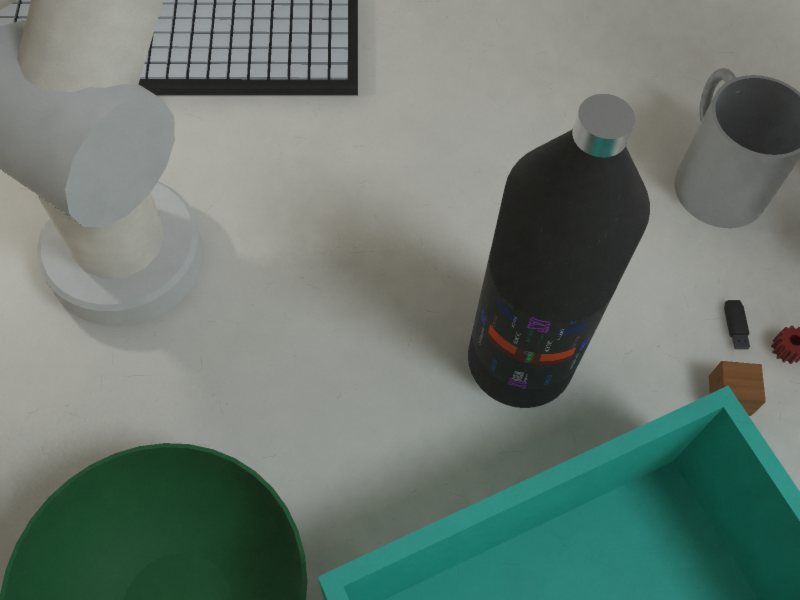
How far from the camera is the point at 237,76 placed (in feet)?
2.848

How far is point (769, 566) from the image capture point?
63.9cm

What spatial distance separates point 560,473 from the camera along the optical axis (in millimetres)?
591

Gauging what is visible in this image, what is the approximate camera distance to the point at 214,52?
881 mm

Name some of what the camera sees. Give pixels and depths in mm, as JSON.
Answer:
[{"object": "block", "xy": [740, 383], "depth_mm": 720}, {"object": "plug", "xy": [737, 324], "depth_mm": 770}]

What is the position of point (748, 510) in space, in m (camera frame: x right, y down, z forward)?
(0.241, 0.145, 0.637)

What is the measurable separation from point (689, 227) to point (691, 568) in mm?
303

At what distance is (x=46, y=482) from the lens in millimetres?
700

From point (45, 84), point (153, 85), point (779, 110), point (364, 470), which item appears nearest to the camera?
point (45, 84)

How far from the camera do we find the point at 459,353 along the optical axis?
76.0cm

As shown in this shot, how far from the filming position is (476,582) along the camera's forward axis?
672 millimetres

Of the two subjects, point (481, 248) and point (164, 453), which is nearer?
point (164, 453)

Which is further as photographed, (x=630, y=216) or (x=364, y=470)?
(x=364, y=470)

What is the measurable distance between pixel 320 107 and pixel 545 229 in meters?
0.407

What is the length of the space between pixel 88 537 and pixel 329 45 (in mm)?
503

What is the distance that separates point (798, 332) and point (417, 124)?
0.382 meters

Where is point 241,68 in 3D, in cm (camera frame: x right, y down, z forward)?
(-15.0, -21.9, 87.3)

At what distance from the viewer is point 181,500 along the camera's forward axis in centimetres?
67.1
